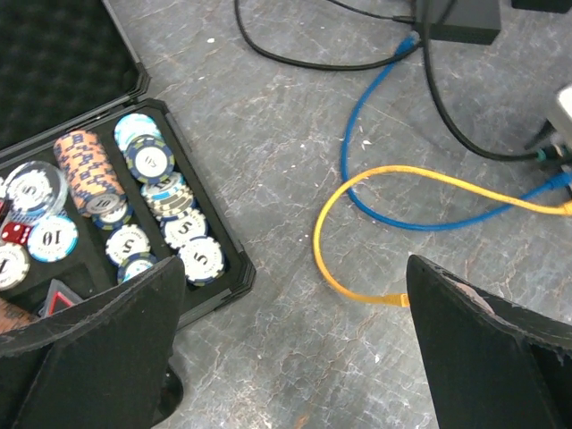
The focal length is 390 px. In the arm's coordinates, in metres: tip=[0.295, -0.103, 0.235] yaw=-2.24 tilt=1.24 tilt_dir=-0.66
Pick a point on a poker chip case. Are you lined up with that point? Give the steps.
Poker chip case: at (30, 73)
Spot straight below the gripper: (300, 320)
Error right in the picture ≈ -0.244 m
Error up in the picture ≈ 0.211 m
Picture right, in the arm's axes = (cos(yaw), sin(yaw)) = (cos(-2.24), sin(-2.24)) = (-0.620, -0.784)
Picture up, in the arm's axes = (-sin(yaw), cos(yaw)) = (0.784, -0.620)
Move = error right · picture right + error up · picture up = -0.244 · (-0.620, -0.784) + 0.211 · (0.784, -0.620) = (0.317, 0.060) m
Target = tip + move = (0.295, -0.103) + (0.317, 0.060) = (0.612, -0.043) m
Length of the move = √(0.317² + 0.060²) = 0.323 m
Lined up (within 0.02 m)? 0.323 ≥ 0.02, so no
